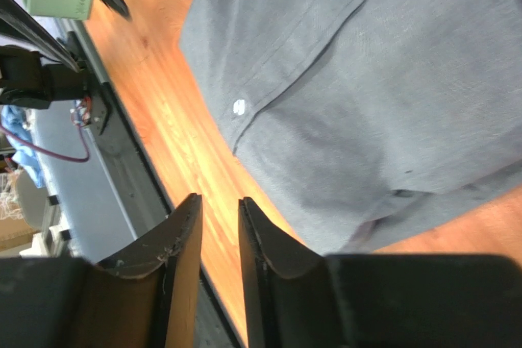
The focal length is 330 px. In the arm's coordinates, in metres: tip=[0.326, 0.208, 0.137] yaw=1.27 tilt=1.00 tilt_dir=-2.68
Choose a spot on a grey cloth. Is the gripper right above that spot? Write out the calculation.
Grey cloth: at (374, 80)
Where the gripper would land: (342, 161)
Error right in the image: about 0.016 m
Error up in the image: about 0.052 m
Image right, in the arm's axes = (cos(yaw), sin(yaw)) = (cos(1.27), sin(1.27)) = (0.296, 0.955)
Image up, in the arm's axes = (-sin(yaw), cos(yaw)) = (-0.955, 0.296)
Move = error right * image right + error up * image up = 0.016 * (0.296, 0.955) + 0.052 * (-0.955, 0.296) = (-0.045, 0.031) m
New position = tip + move = (0.326, 0.208) + (-0.045, 0.031) = (0.281, 0.239) m
Length of the move = sqrt((-0.045)^2 + 0.031^2) = 0.055 m
Lined up (within 0.02 m)? 0.055 >= 0.02, so no
